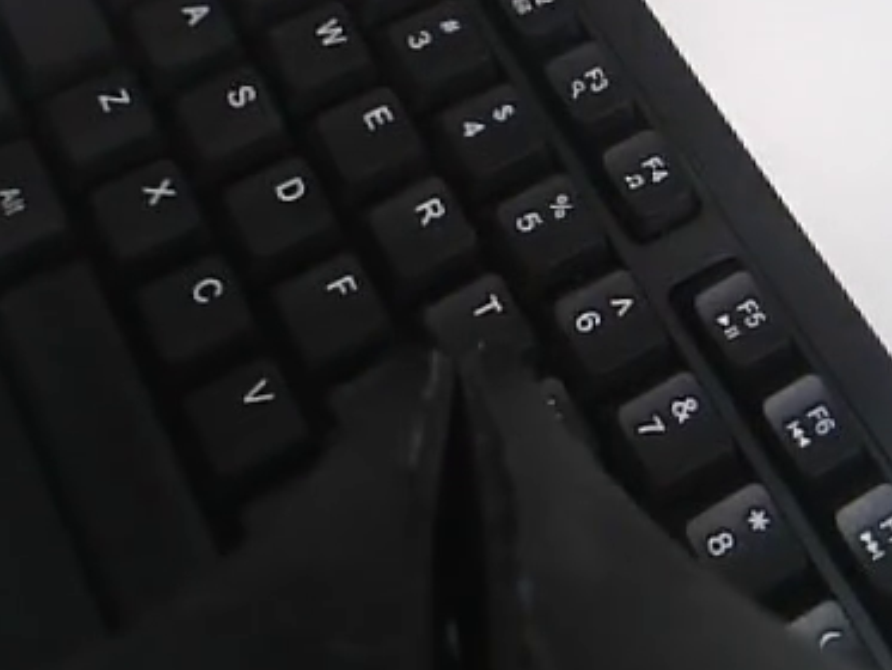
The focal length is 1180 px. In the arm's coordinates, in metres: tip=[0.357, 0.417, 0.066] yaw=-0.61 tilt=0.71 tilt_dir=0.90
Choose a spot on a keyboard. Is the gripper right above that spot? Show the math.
Keyboard: at (261, 87)
Where the gripper would land: (417, 529)
Gap right in the image ≈ -0.027 m
Gap up in the image ≈ 0.072 m
Image right, in the arm's axes = (cos(yaw), sin(yaw)) = (cos(-0.61), sin(-0.61)) = (0.820, -0.573)
Image up, in the arm's axes = (-sin(yaw), cos(yaw)) = (0.573, 0.820)
Move = gap right * image right + gap up * image up = -0.027 * (0.820, -0.573) + 0.072 * (0.573, 0.820) = (0.019, 0.075) m
Target = tip + move = (0.357, 0.417) + (0.019, 0.075) = (0.376, 0.492) m
Distance to move = sqrt(0.019^2 + 0.075^2) = 0.077 m
Lined up (within 0.02 m)? 0.077 >= 0.02, so no
